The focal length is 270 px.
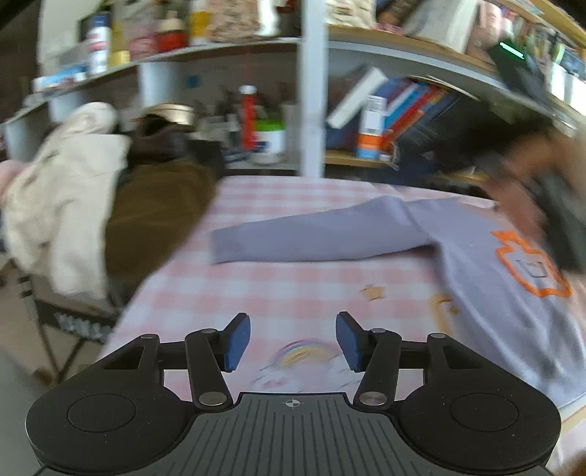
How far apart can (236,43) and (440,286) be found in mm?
592

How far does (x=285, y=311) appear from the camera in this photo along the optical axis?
10.76 inches

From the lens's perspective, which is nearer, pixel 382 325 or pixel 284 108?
pixel 382 325

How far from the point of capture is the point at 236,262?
1.096 feet

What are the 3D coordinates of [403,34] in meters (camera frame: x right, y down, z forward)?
(0.234, -0.466, 0.413)

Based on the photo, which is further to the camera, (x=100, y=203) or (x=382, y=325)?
(x=100, y=203)

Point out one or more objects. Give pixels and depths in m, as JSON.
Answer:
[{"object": "counter", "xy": [293, 293], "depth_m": 0.293}, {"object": "cream garment", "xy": [62, 198], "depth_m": 0.309}, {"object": "lavender sweatshirt", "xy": [487, 264], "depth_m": 0.325}]

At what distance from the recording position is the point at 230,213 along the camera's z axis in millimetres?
436

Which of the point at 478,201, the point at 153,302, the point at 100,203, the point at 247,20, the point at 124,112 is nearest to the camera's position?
the point at 153,302

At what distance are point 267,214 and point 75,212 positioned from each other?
308mm

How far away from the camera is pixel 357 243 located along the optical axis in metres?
0.370

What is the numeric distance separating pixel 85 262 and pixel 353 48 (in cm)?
68.1

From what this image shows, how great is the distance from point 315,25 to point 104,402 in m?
0.572

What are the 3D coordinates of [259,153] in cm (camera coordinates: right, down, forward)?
(-8.1, -23.0, 60.4)

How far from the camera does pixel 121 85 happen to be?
0.669 meters

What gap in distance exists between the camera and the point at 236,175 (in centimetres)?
57.4

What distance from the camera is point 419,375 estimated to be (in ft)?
0.679

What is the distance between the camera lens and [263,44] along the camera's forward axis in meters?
0.465
